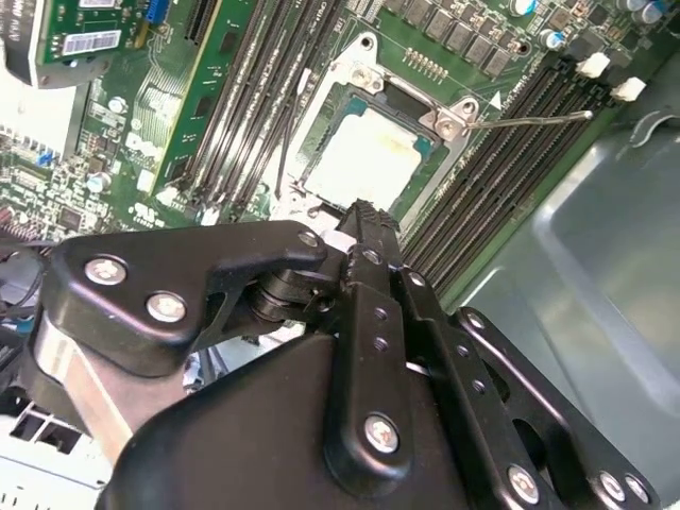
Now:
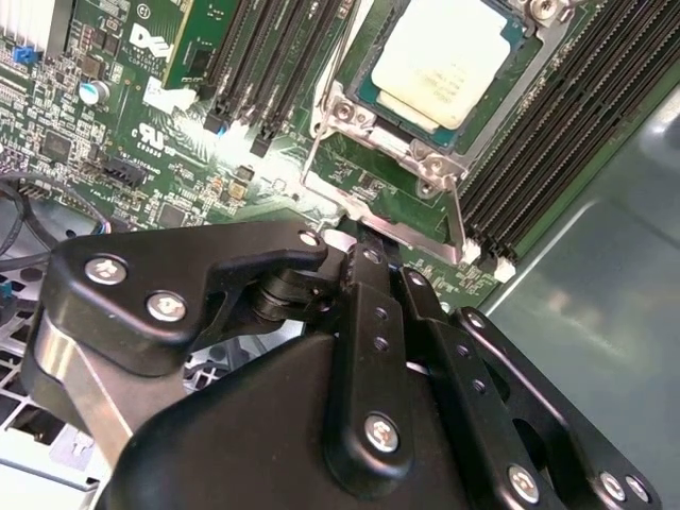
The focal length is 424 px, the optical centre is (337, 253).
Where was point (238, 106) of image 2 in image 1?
[211, 195]
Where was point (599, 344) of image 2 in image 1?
hidden
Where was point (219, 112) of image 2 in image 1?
[194, 202]
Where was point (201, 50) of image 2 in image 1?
[179, 164]
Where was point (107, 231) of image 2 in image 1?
hidden
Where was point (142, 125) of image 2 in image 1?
[137, 204]
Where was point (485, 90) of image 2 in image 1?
[407, 183]
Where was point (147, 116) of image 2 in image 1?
[140, 198]
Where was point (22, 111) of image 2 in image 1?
[43, 192]
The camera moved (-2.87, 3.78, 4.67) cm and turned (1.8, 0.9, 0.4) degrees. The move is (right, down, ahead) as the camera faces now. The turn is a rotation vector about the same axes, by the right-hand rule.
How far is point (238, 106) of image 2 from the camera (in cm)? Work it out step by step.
Same point in image 1: (211, 195)
Lens distortion: small
Corrected for the turn = (211, 195) rotated by (-1.8, -0.9, -0.4) degrees = (204, 209)
Disparity in y = 209 - 106 = 103 px
Pixels from centre = 209 - 253 = -44 px
Depth = (focal length * move down - pixels from centre * move ahead) / disparity = (424 * 3.78 - (-44) * 4.67) / 103 = (1602.72 - (-205.48)) / 103 = 1808.2 / 103 = 17.6 cm
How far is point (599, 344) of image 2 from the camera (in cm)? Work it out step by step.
Same point in image 1: hidden, so can't triangulate
Depth by eye ≈ 15.2 cm
